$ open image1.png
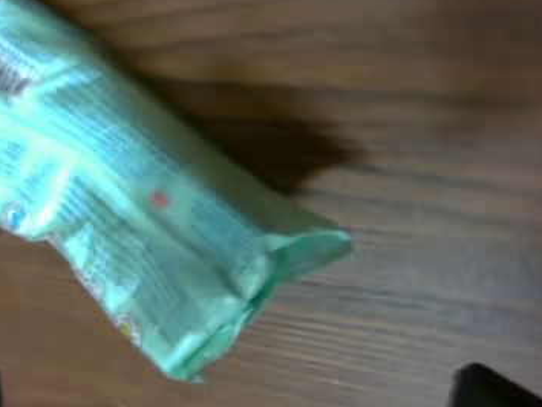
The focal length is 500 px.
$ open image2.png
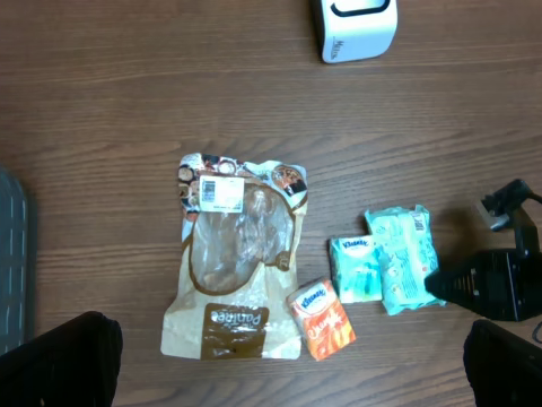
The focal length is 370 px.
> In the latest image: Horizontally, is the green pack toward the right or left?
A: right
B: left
A
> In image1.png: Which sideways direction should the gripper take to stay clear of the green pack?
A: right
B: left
A
